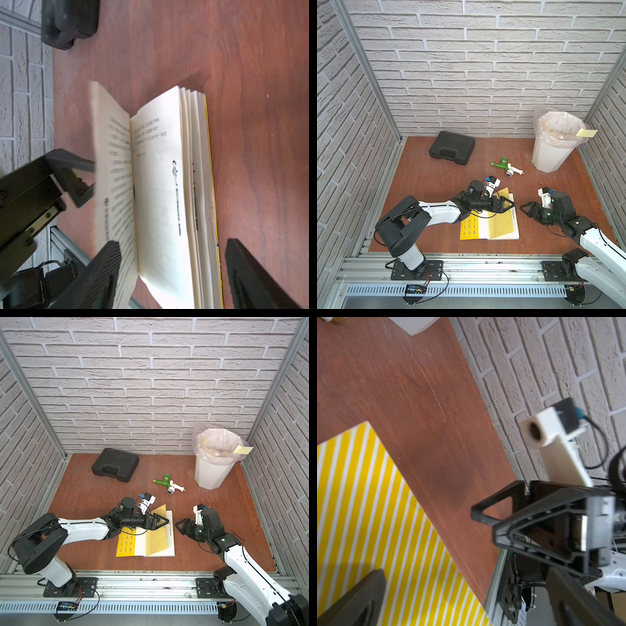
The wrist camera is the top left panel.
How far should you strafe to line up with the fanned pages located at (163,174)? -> About 0.013 metres to the left, I think.
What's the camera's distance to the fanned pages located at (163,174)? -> Roughly 0.174 metres.
